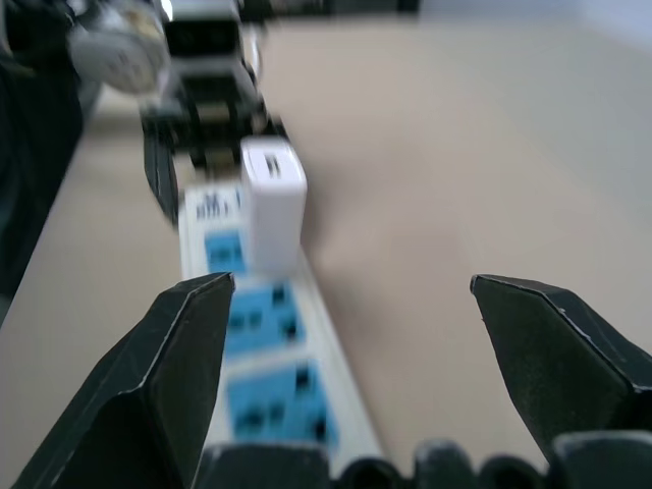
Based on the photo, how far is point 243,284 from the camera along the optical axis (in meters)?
0.190

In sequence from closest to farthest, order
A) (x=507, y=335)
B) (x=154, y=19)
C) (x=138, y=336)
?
(x=138, y=336) → (x=507, y=335) → (x=154, y=19)

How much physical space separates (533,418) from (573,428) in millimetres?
11

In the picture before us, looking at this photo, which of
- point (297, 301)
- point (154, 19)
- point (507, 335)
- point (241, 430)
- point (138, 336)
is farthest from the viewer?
point (154, 19)

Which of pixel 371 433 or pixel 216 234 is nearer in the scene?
pixel 371 433

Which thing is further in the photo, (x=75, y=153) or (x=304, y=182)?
(x=75, y=153)

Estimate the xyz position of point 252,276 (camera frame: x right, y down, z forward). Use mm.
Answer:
(-33, 15, 194)

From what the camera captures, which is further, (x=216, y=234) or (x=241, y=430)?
(x=216, y=234)

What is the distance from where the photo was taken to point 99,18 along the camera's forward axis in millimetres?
287

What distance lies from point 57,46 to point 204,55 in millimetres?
141

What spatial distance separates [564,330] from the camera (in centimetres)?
6.9

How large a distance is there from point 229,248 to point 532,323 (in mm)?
155

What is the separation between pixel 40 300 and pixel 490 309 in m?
0.226

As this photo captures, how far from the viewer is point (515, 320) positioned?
3.29 inches

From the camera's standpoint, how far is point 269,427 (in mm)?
147

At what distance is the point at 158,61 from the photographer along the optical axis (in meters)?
0.307

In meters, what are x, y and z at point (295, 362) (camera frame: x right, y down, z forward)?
(-0.010, 0.049, 0.167)

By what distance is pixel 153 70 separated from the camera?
31.1cm

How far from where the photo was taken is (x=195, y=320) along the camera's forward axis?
7.4cm

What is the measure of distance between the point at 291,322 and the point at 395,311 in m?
0.074

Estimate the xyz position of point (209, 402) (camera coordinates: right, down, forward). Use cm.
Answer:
(-2.2, 3.2, 8.0)

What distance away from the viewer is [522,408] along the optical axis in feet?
0.269

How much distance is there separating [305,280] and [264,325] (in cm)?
3.3
